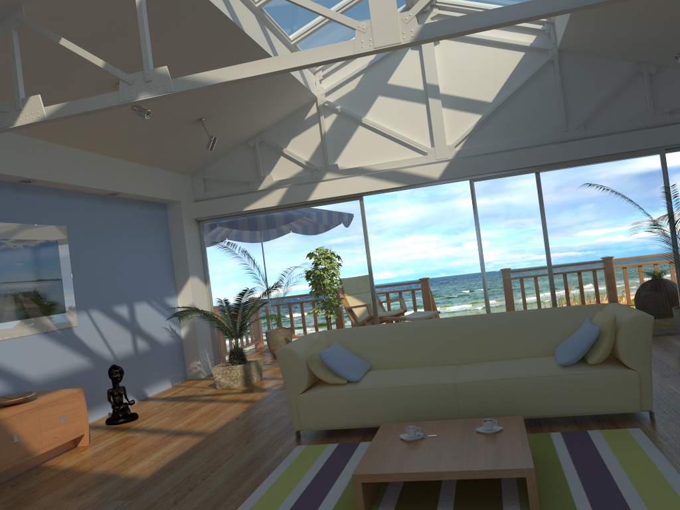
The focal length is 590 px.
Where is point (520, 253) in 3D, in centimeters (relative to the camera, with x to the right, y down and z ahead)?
(204, -2, 667)

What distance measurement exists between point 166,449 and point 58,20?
3014 mm

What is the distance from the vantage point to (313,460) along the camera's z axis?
3.57m

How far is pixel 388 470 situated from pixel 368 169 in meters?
4.82

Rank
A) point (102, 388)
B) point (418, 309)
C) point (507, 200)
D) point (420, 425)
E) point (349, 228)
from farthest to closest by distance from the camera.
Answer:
point (418, 309)
point (349, 228)
point (507, 200)
point (102, 388)
point (420, 425)

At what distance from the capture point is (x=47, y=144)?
512 centimetres

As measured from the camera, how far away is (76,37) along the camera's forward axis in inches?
160

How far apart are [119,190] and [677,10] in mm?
5421

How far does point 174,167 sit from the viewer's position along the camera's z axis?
707 cm

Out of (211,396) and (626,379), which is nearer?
(626,379)

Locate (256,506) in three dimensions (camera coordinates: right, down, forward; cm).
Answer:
(-42, 127, 296)

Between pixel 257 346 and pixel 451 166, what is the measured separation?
10.8 ft

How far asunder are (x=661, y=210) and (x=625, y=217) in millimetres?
360

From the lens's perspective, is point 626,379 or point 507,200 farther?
point 507,200

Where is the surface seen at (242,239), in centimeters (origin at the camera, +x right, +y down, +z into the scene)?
(-125, -20, 754)

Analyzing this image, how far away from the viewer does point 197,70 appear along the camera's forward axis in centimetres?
525

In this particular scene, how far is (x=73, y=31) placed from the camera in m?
3.99

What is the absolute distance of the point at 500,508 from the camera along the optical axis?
2.60m

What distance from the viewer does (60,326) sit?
5266 millimetres

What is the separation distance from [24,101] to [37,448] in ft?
7.81

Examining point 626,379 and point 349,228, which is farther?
point 349,228

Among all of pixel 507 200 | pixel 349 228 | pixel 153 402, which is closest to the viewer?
pixel 153 402

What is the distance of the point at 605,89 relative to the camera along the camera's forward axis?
6.47m
